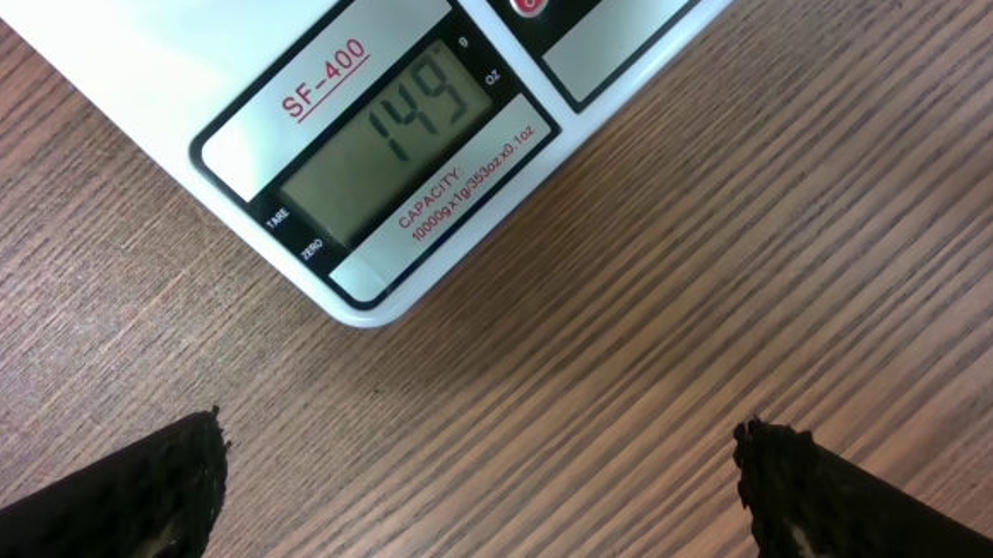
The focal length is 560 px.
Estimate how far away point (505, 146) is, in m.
0.136
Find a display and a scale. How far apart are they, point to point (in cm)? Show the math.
Display: at (382, 149), depth ≈ 13.0 cm
Scale: at (360, 84), depth ≈ 12.5 cm
Gap in the image plane ≈ 1.4 cm
Depth gap = 13.0 − 12.5 = 0.5 cm
Total distance = √(gap in the image plane² + depth gap²) = √(1.4² + 0.5²) = 1.5 cm
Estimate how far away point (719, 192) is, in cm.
16.5
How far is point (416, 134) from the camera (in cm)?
13.1
